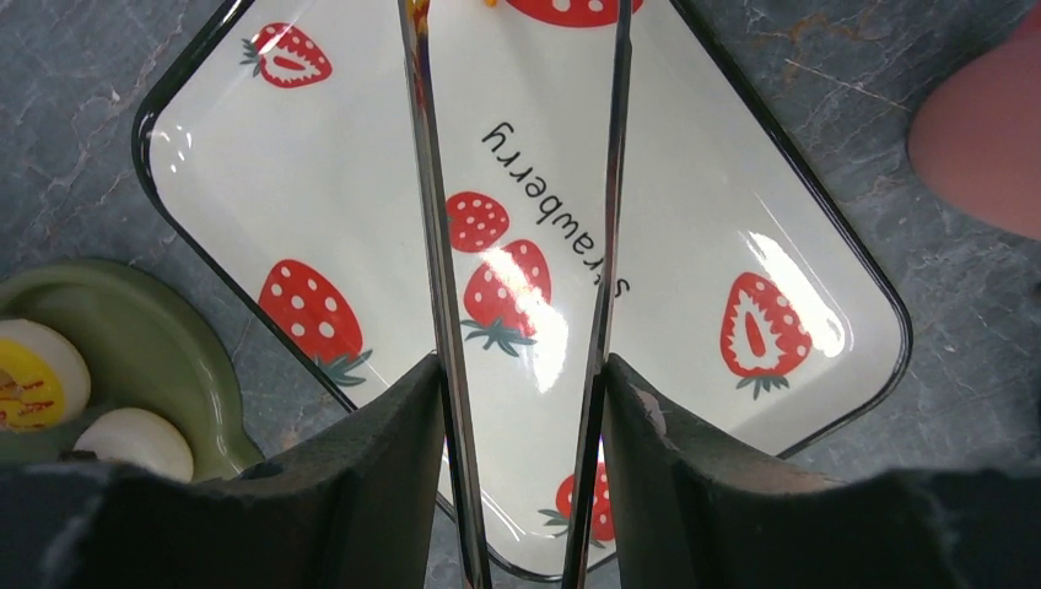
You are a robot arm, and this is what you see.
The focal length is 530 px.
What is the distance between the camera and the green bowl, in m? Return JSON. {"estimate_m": 0.314}
